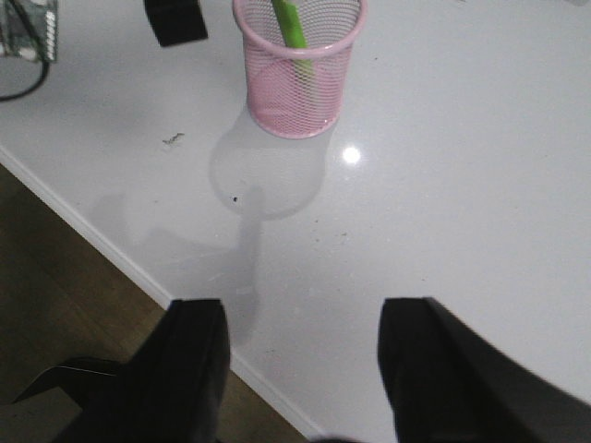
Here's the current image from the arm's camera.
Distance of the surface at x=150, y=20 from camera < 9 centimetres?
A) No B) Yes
A) No
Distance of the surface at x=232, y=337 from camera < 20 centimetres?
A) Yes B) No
B) No
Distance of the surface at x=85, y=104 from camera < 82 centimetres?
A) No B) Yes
B) Yes
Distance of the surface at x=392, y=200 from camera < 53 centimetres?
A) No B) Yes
B) Yes
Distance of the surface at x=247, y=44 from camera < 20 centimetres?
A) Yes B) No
B) No
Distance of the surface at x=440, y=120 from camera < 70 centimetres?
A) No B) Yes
B) Yes
